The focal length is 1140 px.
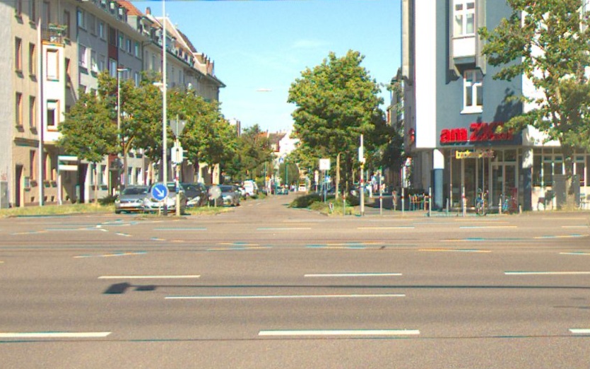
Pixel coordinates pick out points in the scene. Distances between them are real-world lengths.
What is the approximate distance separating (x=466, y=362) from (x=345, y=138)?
61992 millimetres

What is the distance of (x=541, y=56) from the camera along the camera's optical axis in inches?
1794

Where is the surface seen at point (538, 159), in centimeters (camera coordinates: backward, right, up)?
(-6075, 1311, 129)

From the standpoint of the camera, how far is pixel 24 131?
73451 millimetres

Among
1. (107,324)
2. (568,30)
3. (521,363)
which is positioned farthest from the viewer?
(568,30)

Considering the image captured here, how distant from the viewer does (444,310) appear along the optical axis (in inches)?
487

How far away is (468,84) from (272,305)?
4360 centimetres

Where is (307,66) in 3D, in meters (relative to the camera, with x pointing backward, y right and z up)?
(-77.99, 0.87, 7.62)

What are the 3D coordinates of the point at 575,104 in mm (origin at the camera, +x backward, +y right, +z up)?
(-43020, 10745, 2929)

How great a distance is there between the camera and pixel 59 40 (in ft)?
259

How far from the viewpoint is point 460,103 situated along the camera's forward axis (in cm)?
5586

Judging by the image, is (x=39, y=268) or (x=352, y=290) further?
(x=39, y=268)

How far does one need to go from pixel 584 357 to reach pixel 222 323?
3994 mm

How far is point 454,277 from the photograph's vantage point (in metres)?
16.1

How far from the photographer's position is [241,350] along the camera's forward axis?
33.2ft

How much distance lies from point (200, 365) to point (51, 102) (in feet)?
233

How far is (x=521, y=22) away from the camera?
4420 centimetres

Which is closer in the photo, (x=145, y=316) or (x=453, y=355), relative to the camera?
(x=453, y=355)

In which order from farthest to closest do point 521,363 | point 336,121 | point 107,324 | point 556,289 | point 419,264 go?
point 336,121, point 419,264, point 556,289, point 107,324, point 521,363

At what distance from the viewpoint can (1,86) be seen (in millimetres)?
68982

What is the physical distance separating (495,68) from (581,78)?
786 centimetres

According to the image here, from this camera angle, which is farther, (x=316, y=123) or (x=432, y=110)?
(x=316, y=123)

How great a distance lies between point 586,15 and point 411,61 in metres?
15.6
